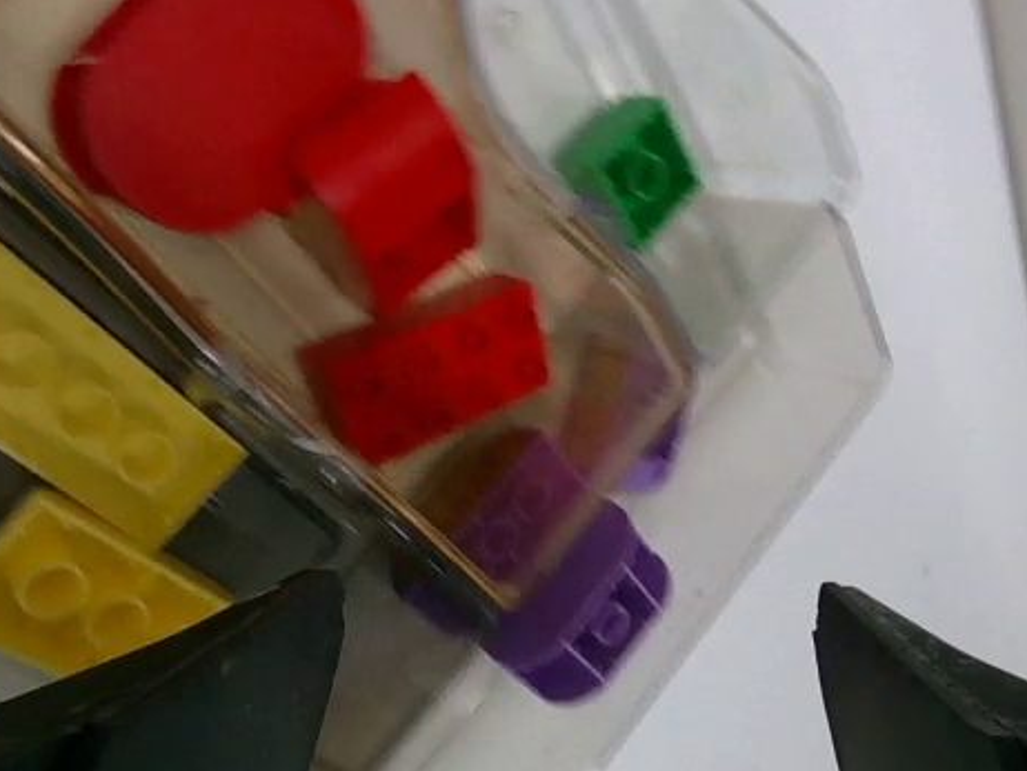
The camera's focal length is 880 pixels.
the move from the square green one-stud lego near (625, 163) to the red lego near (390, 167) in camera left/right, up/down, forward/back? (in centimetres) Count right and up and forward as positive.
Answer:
[-5.1, -2.7, -6.7]
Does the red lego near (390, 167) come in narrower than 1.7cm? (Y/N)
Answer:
N
